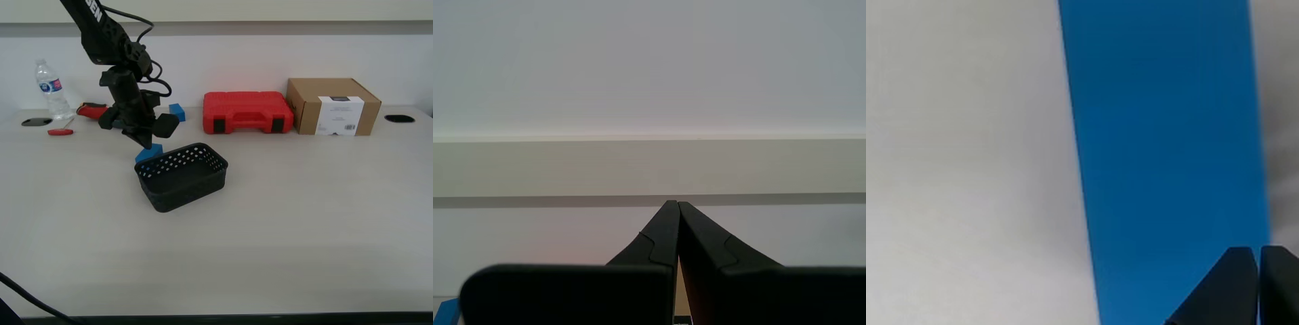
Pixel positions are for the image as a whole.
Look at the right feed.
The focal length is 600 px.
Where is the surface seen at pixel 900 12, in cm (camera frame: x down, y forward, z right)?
(-4.0, 17.0, -4.8)

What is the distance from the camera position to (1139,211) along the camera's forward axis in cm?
12.7

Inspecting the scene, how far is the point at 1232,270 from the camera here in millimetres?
87

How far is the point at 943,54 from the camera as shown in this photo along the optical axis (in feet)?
0.557

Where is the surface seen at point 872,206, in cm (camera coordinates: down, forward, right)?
(1.2, 17.2, -5.5)

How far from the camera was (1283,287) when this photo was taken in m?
0.080

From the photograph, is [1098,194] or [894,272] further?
[894,272]

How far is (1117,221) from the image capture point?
128 millimetres

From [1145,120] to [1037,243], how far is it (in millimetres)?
60

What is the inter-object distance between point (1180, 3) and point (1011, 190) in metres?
0.072

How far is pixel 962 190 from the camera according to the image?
0.170 metres

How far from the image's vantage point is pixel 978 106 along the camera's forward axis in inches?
6.66

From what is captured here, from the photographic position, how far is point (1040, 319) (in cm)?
17.1

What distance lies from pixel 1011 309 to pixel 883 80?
7.1 centimetres

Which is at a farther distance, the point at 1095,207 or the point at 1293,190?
the point at 1293,190

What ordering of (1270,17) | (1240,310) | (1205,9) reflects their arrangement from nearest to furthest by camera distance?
(1240,310) → (1205,9) → (1270,17)
